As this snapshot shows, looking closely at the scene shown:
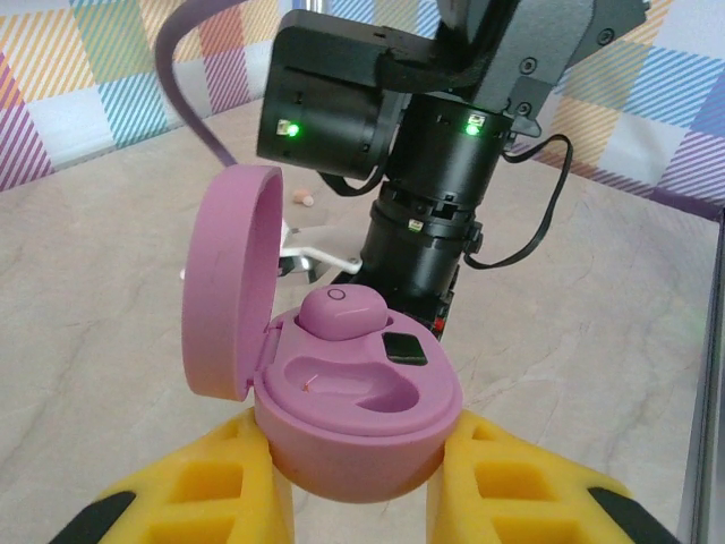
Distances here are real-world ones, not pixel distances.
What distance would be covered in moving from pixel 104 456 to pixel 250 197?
0.30 meters

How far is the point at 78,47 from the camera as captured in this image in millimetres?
535

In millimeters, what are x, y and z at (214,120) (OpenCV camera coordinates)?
(-223, -241, 699)

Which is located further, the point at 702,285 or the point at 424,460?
the point at 702,285

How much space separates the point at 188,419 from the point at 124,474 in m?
0.05

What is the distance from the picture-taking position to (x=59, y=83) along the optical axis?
0.53 meters

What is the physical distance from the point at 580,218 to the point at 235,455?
0.58m

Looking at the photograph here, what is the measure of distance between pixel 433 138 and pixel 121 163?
0.51 m

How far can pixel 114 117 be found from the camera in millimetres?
606

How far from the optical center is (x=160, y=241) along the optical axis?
46.2cm

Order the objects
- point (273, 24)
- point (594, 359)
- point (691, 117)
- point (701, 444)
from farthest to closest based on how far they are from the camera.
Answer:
point (273, 24) → point (691, 117) → point (594, 359) → point (701, 444)

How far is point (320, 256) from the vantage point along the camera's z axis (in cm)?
26.4

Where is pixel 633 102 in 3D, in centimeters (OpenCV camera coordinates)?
(39.4, -24.3, 62.5)

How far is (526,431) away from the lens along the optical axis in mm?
325

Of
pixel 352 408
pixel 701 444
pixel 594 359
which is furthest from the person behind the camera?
pixel 594 359

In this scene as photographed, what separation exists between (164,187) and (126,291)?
0.602 ft

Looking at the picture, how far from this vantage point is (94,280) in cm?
41.3

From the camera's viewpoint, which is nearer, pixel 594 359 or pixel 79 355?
pixel 79 355

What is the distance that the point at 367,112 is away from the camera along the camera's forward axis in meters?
0.20

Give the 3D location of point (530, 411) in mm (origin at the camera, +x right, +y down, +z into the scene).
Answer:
(134, 106, 338)

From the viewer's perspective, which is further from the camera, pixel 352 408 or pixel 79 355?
pixel 79 355

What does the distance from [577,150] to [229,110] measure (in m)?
0.57

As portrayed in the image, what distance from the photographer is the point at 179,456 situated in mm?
69
